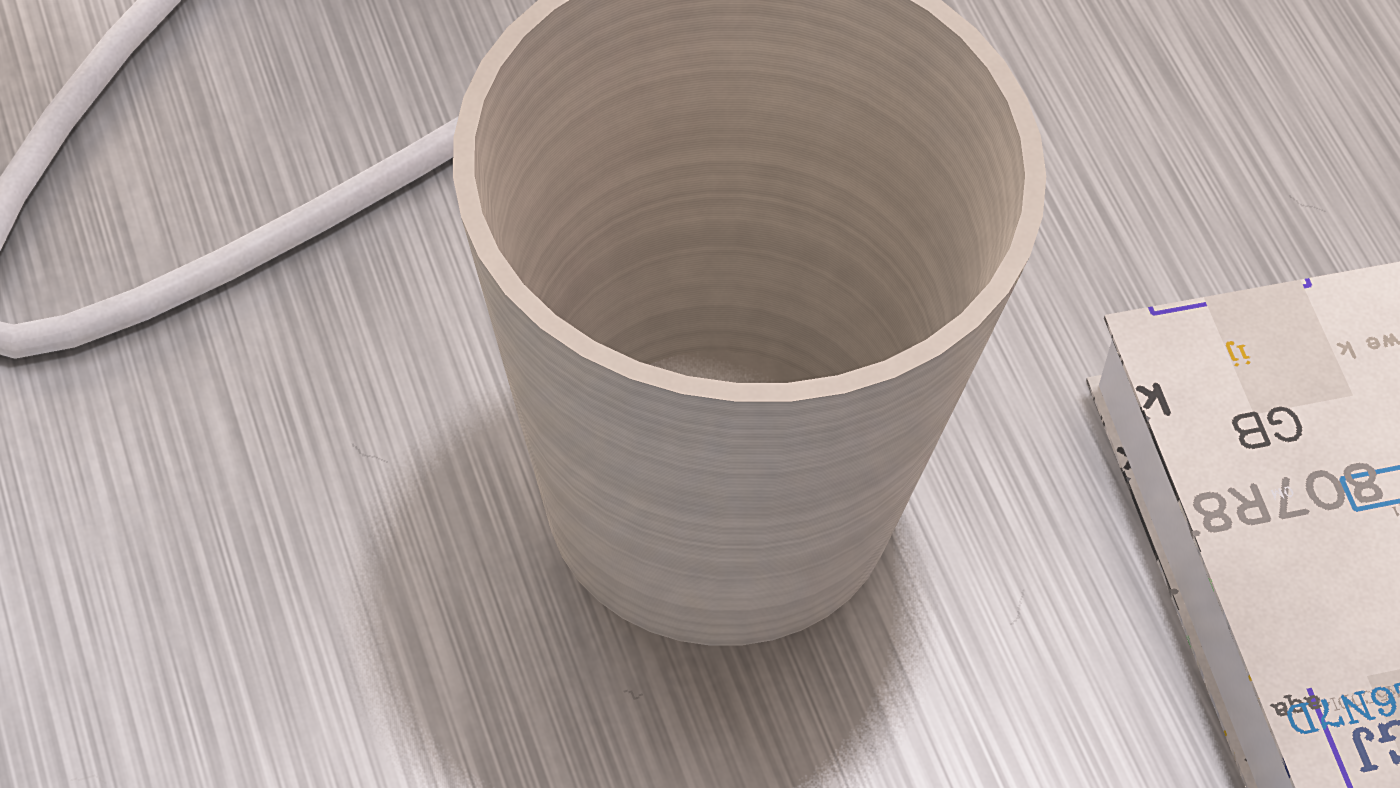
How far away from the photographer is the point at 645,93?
41.7 centimetres

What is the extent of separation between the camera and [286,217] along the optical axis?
0.475 metres

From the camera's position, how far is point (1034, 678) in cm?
43.6

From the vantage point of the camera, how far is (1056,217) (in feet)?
1.608

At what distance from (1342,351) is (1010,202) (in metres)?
0.093

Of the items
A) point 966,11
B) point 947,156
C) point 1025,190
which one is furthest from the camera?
point 966,11

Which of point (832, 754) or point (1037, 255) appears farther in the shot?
point (1037, 255)

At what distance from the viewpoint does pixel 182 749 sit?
0.423 metres

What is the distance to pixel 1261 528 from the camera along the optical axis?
0.431 meters

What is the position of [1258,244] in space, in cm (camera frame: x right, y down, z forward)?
(10.1, -2.7, 48.8)

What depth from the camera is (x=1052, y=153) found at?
49.8cm

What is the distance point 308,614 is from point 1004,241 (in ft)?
0.436

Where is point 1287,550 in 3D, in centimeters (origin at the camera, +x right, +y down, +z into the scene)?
(9.4, 2.5, 42.9)

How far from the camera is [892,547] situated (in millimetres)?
449

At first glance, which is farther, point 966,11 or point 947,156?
point 966,11

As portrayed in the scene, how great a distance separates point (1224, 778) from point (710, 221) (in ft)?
0.400

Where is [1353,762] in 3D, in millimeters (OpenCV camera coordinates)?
(99, 56, 408)

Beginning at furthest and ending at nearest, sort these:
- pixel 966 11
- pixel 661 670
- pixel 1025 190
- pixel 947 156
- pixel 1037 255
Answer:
pixel 966 11 → pixel 1037 255 → pixel 661 670 → pixel 947 156 → pixel 1025 190

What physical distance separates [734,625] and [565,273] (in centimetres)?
6.2

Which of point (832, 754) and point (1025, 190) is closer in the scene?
point (1025, 190)

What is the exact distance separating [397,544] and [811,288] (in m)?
0.081

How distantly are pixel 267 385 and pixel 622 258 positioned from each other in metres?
0.068

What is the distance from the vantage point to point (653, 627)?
0.436 meters
